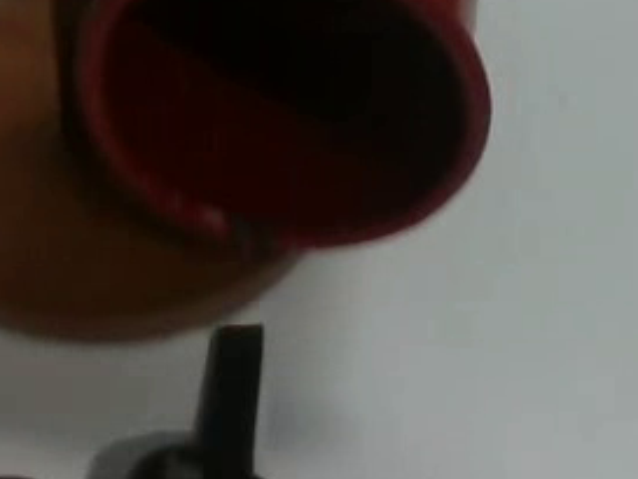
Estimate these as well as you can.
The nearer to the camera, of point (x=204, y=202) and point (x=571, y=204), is point (x=204, y=202).
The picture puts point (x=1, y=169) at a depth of 42cm.
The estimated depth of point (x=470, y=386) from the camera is 40cm.
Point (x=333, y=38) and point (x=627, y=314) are 12cm apart.
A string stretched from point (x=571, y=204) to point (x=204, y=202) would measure 13cm.
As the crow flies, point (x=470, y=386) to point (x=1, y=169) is 15cm.
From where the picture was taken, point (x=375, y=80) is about 40cm away.
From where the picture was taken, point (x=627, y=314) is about 42cm away.
